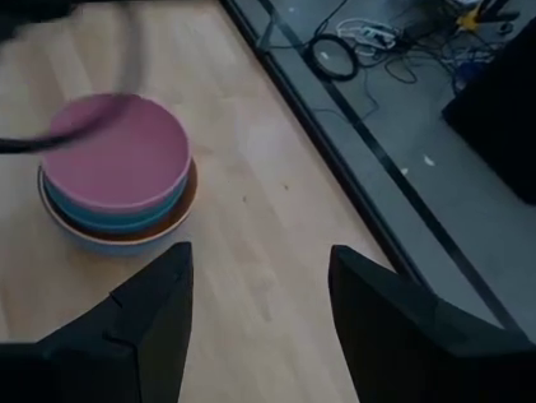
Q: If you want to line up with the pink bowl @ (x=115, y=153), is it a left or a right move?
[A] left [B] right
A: A
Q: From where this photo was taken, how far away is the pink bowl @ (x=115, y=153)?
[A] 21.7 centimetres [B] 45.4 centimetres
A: B
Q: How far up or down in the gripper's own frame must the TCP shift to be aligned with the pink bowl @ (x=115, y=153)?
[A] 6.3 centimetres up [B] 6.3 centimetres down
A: B
